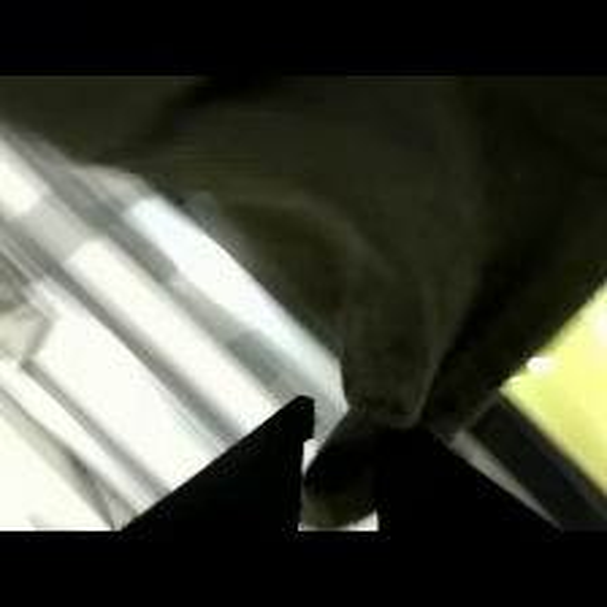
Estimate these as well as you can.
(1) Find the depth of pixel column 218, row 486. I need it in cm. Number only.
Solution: 11.4
